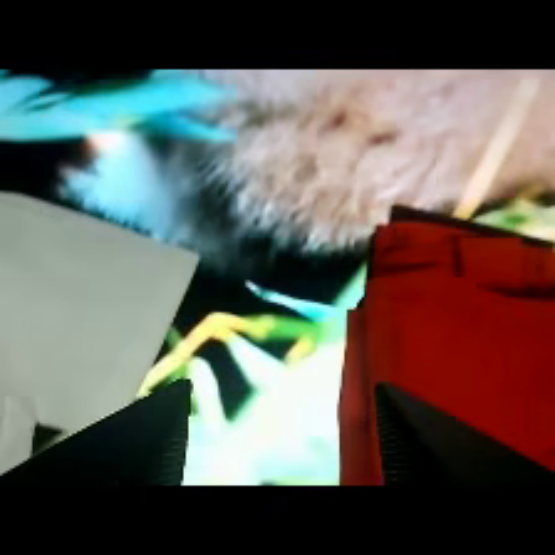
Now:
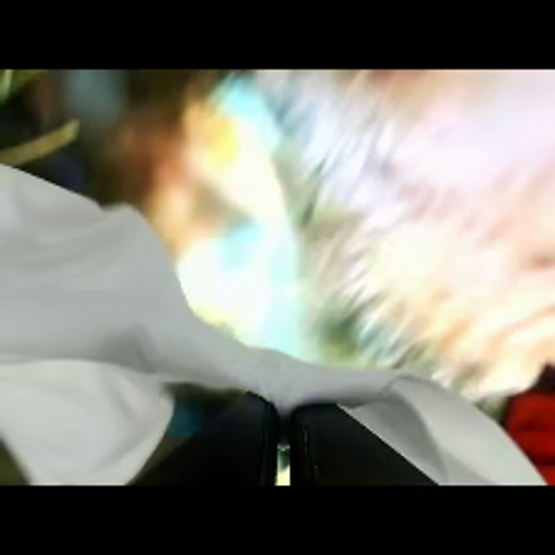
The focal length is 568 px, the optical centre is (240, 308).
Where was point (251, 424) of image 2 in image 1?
on the gripper
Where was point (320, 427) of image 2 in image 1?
on the gripper
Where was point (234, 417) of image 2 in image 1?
on the gripper
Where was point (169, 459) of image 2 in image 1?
on the gripper
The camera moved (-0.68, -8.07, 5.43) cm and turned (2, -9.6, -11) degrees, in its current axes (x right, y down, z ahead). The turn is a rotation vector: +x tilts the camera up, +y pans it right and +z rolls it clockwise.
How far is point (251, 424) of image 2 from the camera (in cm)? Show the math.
Match in image 1: it moves with the camera, so can't triangulate
Estimated depth ≈ 12.9 cm
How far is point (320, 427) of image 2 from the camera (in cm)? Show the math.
Match in image 1: it moves with the camera, so can't triangulate
Estimated depth ≈ 12.8 cm
